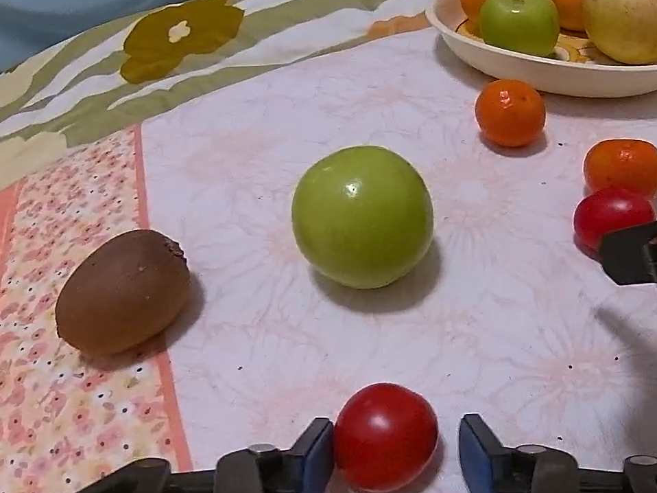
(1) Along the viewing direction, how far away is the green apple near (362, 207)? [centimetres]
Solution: 17.8
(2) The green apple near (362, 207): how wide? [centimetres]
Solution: 5.2
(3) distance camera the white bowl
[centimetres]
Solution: 25.0
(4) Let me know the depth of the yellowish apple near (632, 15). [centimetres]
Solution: 25.7
